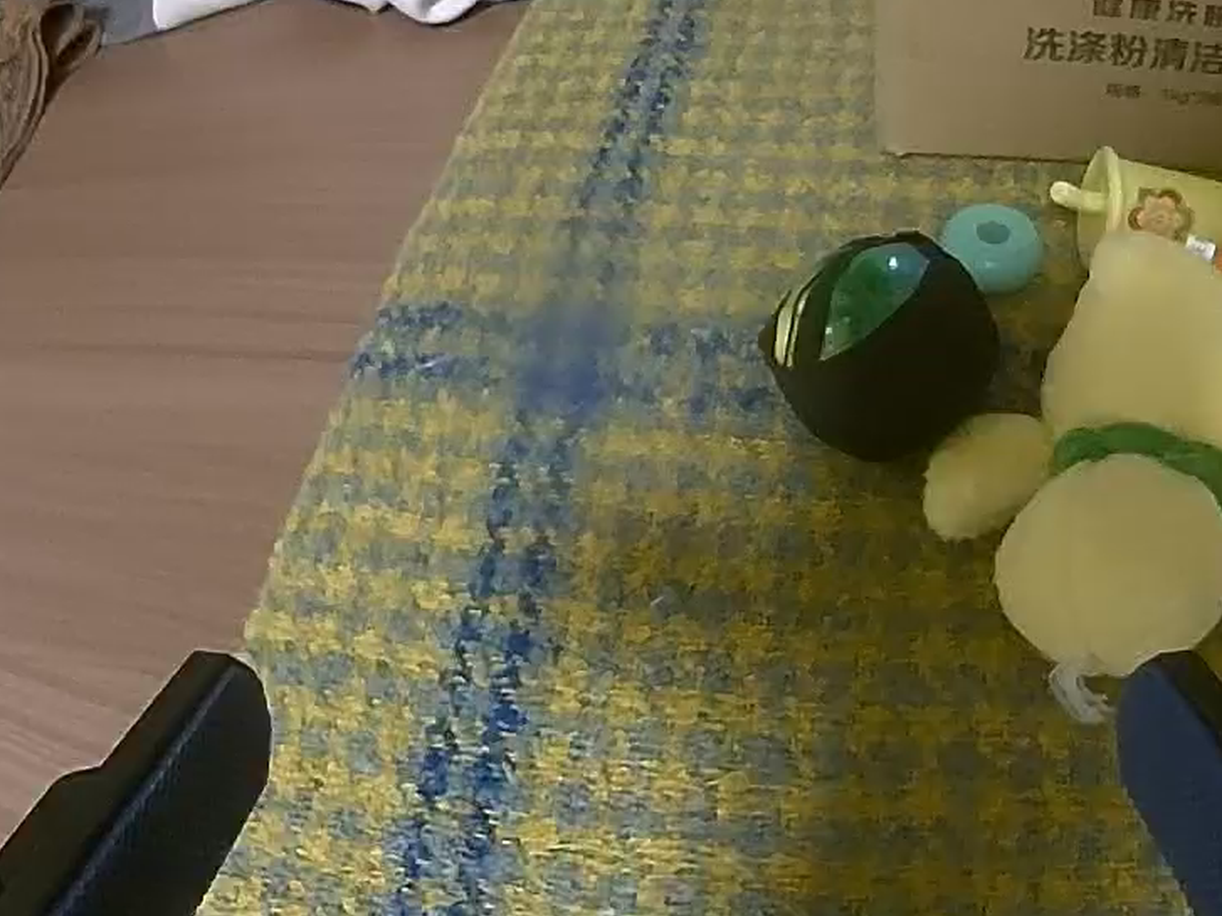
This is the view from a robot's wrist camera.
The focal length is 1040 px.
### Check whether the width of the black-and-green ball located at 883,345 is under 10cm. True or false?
True.

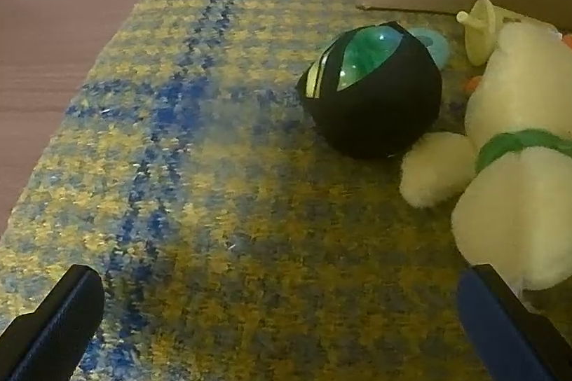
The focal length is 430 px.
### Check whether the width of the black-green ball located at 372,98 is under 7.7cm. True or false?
True.

